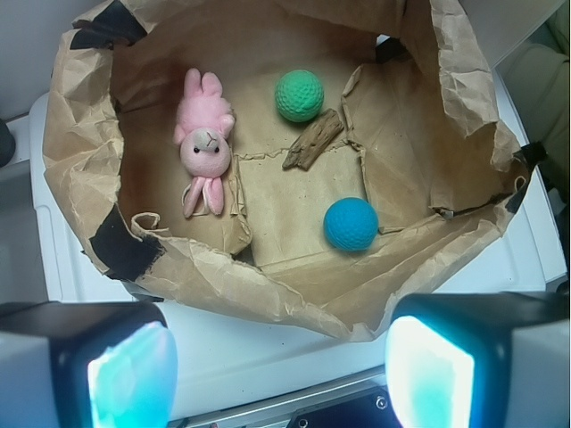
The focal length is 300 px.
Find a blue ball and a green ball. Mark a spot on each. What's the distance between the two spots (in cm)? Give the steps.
Blue ball: at (351, 225), depth ~ 21.2 cm
Green ball: at (300, 95), depth ~ 22.3 cm
Difference in the image plane ~ 10.4 cm
Depth difference = 22.3 - 21.2 = 1.1 cm
Straight-line distance = sqrt(difference in the image plane**2 + depth difference**2) = sqrt(10.4**2 + 1.1**2) = 10.5 cm
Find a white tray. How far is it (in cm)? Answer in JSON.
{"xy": [268, 349], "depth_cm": 22.6}
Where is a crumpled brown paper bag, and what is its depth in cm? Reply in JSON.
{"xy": [80, 135], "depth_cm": 14.2}
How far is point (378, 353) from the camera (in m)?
0.227
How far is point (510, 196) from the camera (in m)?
0.121
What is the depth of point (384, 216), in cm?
23.8
